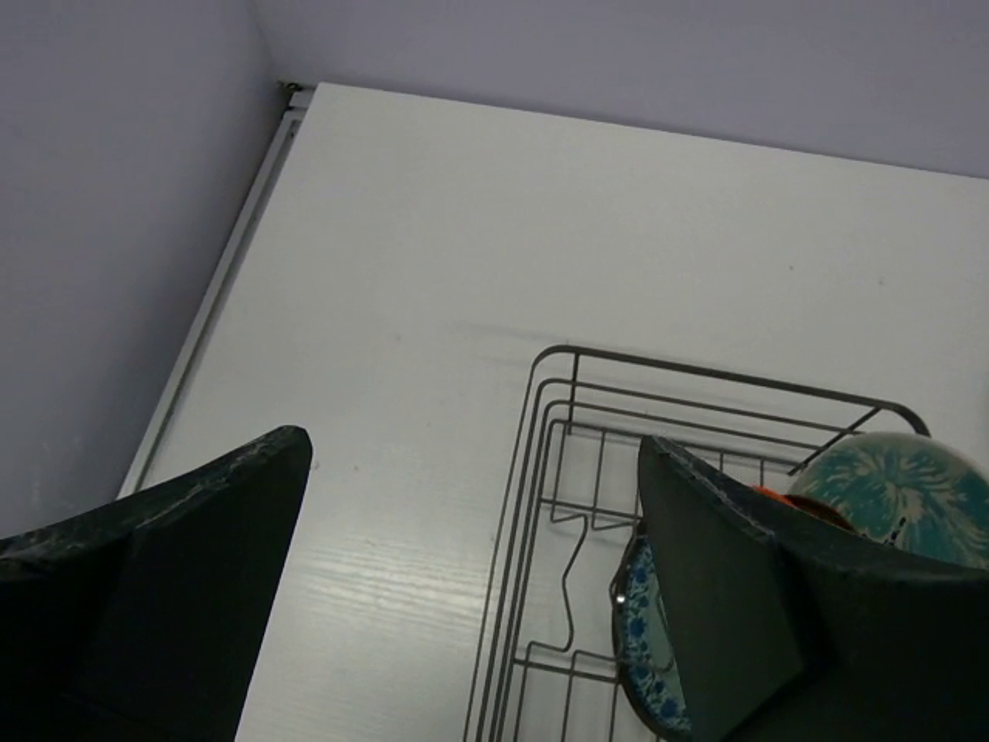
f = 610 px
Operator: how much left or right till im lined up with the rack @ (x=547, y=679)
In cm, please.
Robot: About 4.2 centimetres to the right.
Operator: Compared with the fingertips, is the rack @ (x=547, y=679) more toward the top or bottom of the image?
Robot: The rack @ (x=547, y=679) is closer to the bottom edge than the fingertips.
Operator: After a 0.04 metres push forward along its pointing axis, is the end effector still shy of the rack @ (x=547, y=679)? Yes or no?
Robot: no
